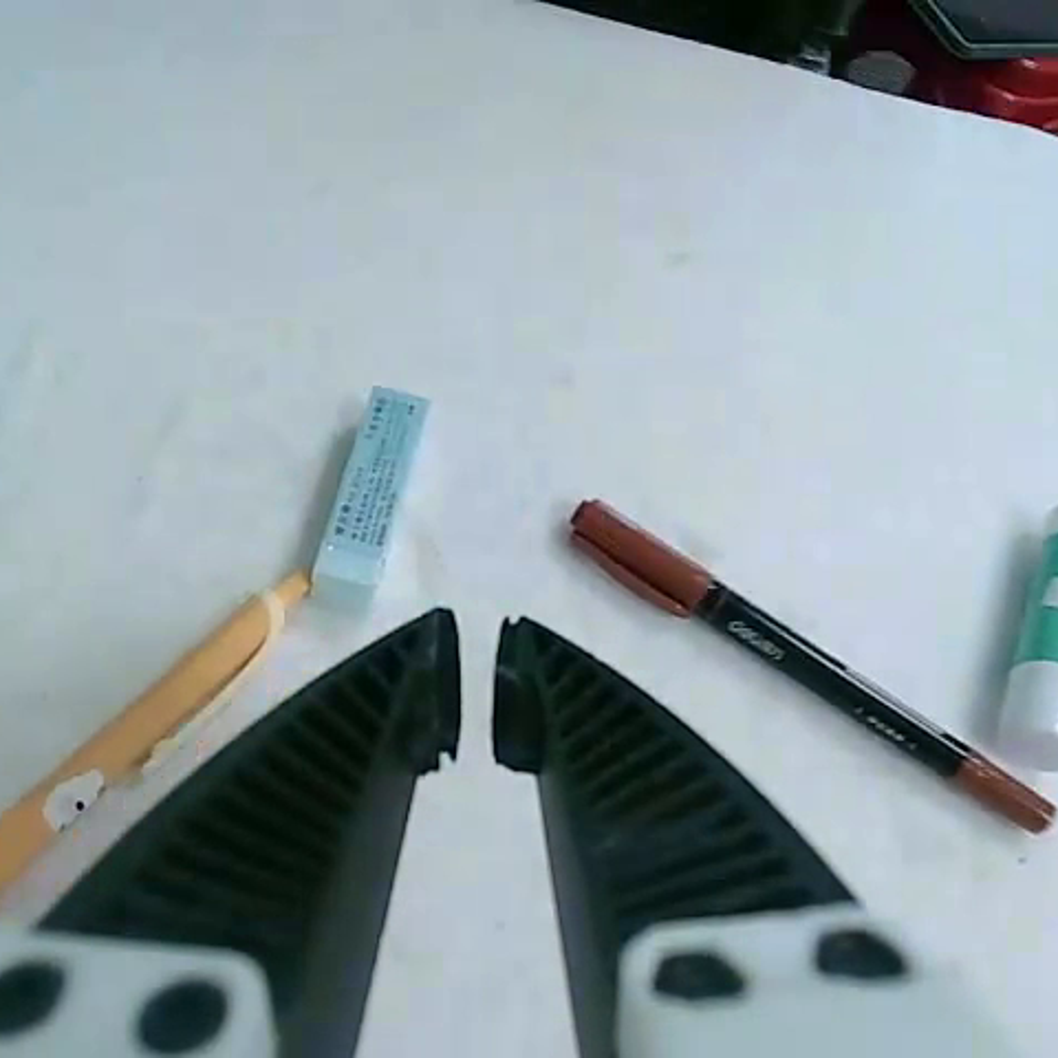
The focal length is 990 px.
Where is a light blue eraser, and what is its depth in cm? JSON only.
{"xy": [364, 499], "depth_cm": 26.1}
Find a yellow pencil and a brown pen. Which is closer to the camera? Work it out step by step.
Yellow pencil: pixel (76, 796), depth: about 21.4 cm
Brown pen: pixel (801, 664), depth: about 26.1 cm
Comparison: 21.4 < 26.1
Answer: yellow pencil
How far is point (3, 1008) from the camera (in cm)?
7.1
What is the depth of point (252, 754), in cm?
10.6
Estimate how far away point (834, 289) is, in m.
0.35
